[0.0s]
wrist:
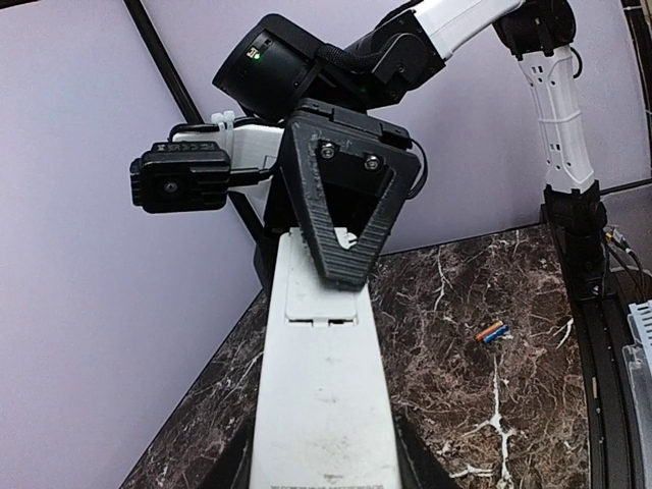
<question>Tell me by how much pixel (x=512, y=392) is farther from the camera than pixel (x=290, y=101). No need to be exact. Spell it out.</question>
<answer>Thirteen centimetres.</answer>
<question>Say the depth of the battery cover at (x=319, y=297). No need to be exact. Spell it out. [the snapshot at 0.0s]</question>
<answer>Twelve centimetres.</answer>
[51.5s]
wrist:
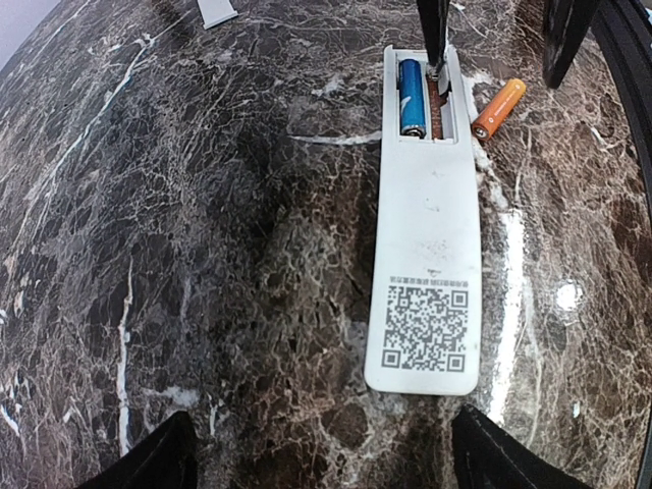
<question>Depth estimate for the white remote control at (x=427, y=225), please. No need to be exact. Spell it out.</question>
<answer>Eleven centimetres.</answer>
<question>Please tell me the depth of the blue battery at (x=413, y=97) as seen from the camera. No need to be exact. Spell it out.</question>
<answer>Thirteen centimetres.</answer>
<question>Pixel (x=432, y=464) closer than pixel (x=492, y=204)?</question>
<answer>Yes.</answer>
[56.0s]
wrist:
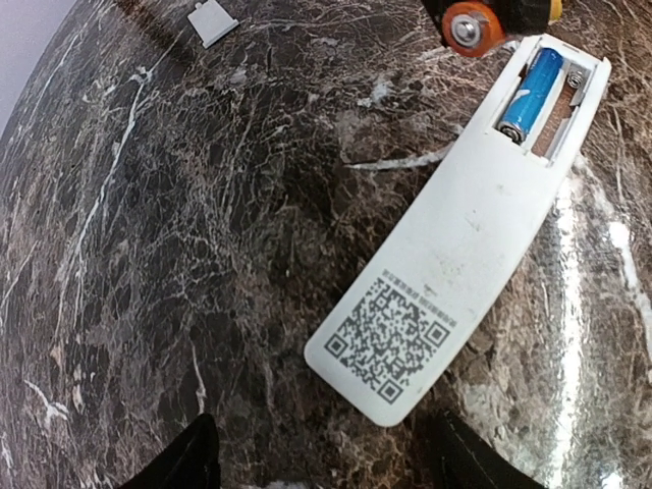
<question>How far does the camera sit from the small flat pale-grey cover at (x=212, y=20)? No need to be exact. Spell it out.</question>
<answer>Twenty centimetres.</answer>
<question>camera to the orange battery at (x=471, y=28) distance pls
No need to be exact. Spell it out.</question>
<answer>Five centimetres.</answer>
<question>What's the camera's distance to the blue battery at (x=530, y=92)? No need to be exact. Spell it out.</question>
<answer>Nine centimetres.</answer>
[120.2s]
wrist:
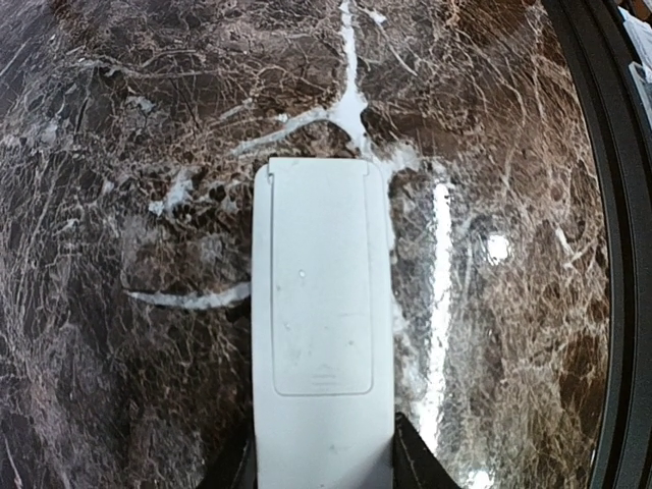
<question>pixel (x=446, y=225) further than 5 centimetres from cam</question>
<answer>Yes.</answer>
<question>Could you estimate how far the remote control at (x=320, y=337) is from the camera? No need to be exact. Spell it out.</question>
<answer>Eight centimetres.</answer>
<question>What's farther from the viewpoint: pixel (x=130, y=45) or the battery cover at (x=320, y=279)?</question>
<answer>Pixel (x=130, y=45).</answer>
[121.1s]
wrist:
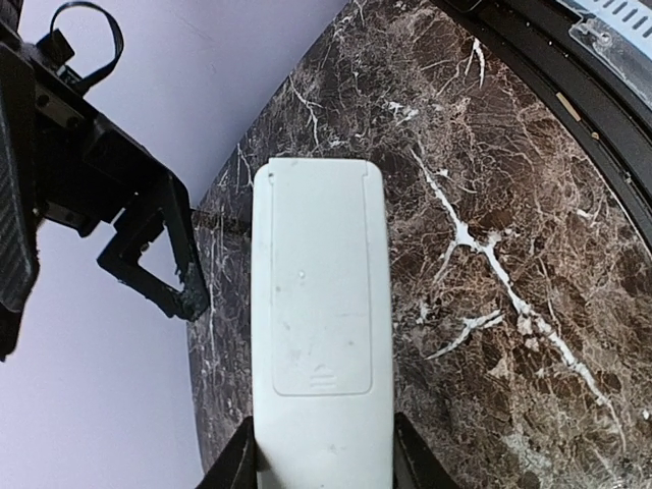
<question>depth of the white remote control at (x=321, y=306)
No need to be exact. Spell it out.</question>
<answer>Eight centimetres.</answer>
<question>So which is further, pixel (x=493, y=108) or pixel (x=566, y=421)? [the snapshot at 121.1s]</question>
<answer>Pixel (x=493, y=108).</answer>
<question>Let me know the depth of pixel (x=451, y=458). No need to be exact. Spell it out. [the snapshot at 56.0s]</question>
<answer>Six centimetres.</answer>
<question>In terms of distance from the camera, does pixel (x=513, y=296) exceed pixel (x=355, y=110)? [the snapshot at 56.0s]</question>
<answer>No.</answer>
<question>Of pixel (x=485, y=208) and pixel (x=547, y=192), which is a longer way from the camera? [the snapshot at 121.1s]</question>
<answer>Pixel (x=485, y=208).</answer>
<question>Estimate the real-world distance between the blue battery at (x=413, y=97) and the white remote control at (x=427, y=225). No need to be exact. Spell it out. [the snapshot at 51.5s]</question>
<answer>Six centimetres.</answer>
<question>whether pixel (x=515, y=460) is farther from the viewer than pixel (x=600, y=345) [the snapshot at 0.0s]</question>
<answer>No.</answer>
